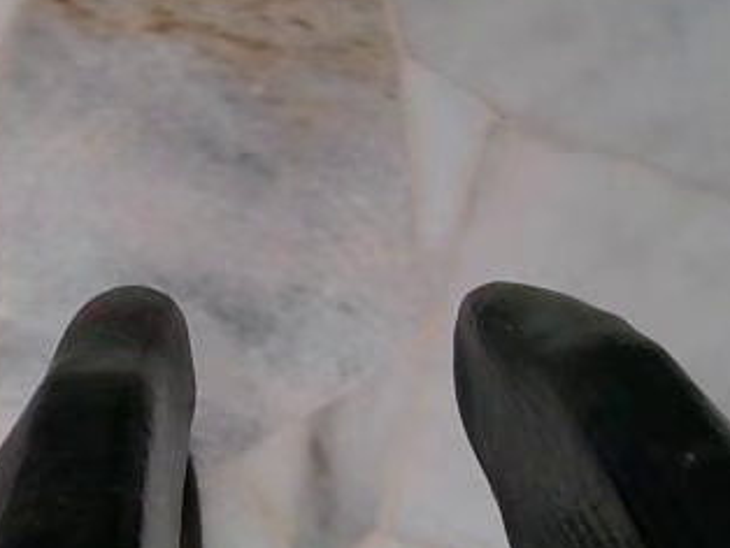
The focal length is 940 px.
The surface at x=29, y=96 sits 68.8cm from the camera.
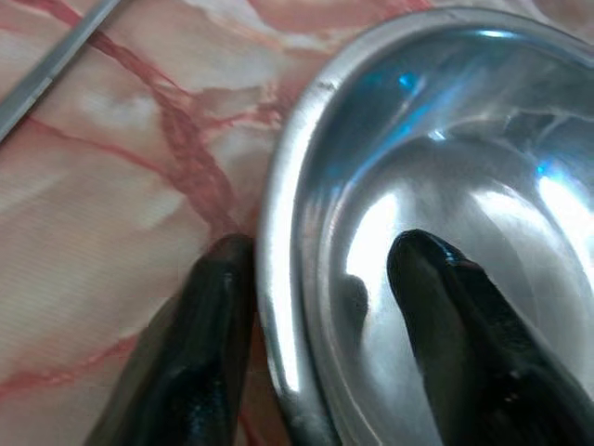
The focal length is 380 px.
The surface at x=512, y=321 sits 6.2cm from the camera.
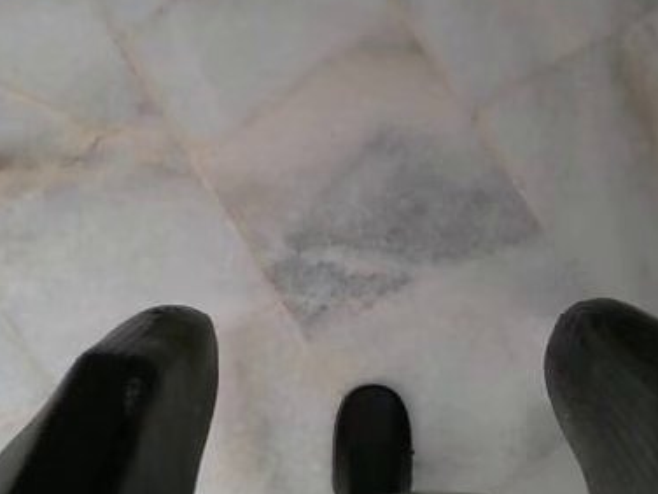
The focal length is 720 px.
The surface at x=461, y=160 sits 70.0cm from the camera.
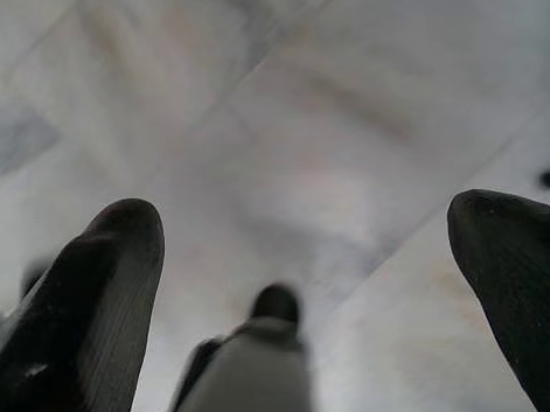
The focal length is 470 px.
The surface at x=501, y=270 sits 8.5cm from the camera.
